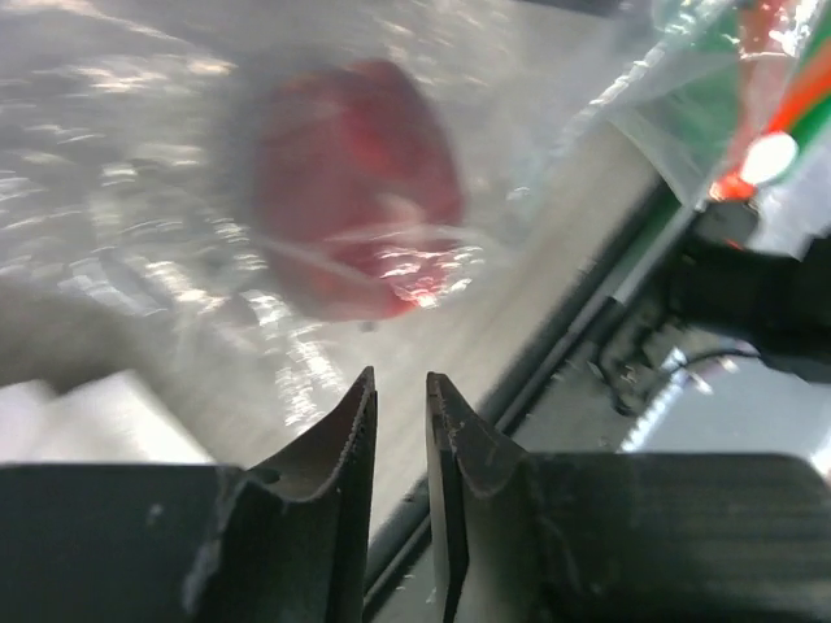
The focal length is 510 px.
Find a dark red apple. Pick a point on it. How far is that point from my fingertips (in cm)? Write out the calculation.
Where the fingertips would meet: at (405, 376), depth ≈ 14.9 cm
Dark red apple: at (359, 187), depth ≈ 21.6 cm
Forward = object depth - fingertip depth = 21.6 - 14.9 = 6.7 cm
Right of the fingertips ≈ -2.1 cm
Down from the fingertips ≈ -7.2 cm
Total distance = √(forward² + right² + down²) = √(6.7² + (-2.1)² + (-7.2)²) = 10.1 cm
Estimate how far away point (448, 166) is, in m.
0.240
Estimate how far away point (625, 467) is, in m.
0.034
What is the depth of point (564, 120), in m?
0.279
